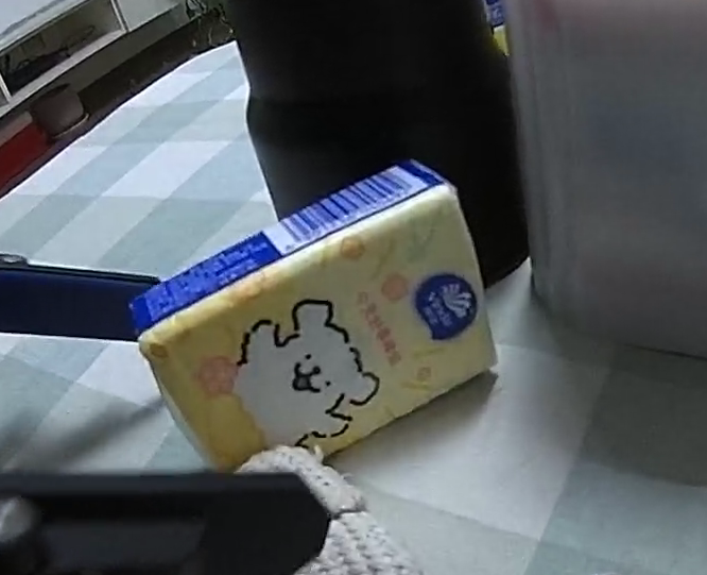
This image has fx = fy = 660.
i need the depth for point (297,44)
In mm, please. roughly 155 mm
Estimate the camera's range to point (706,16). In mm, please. roughly 96 mm
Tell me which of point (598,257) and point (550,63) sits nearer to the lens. point (550,63)
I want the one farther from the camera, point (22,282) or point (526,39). point (22,282)
